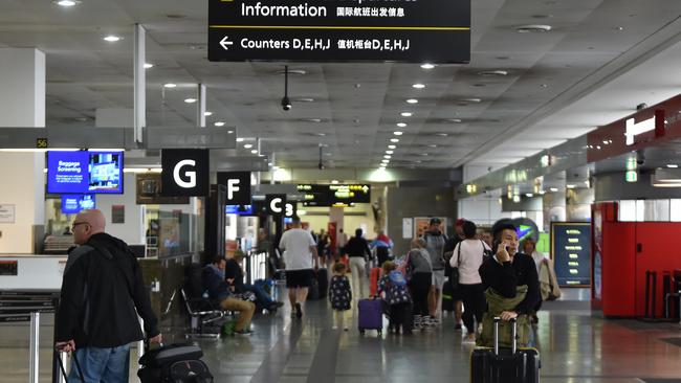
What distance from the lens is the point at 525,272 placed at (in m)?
8.51

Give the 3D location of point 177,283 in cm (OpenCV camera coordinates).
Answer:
(-248, 139, 1611)

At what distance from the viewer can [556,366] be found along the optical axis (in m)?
12.0

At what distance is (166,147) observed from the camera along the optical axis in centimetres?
1321

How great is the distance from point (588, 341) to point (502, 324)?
270 inches

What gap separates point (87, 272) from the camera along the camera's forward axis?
6797 mm

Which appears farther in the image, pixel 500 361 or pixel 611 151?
pixel 611 151

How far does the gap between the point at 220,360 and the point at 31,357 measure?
4.84 meters

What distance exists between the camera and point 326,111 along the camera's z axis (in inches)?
890

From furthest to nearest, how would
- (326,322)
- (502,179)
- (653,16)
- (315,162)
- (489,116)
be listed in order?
(315,162) → (502,179) → (489,116) → (326,322) → (653,16)

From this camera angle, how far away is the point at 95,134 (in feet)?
43.2

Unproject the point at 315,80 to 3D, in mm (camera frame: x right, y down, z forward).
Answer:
(-418, -1892, 17984)

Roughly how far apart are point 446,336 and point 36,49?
7143 mm

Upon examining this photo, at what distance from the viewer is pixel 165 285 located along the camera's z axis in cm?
1519

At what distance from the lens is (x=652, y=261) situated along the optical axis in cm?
1881

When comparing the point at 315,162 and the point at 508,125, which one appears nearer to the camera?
the point at 508,125

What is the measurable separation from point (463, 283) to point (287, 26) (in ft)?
22.4

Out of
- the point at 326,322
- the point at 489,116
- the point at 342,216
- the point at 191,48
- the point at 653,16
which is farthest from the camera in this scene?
the point at 342,216

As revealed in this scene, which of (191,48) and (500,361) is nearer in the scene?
(500,361)

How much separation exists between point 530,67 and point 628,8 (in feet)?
13.9

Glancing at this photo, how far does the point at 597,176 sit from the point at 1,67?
11588mm

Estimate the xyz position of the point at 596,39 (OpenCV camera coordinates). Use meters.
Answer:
(3.40, -2.02, 14.07)

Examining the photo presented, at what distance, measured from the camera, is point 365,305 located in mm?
15703
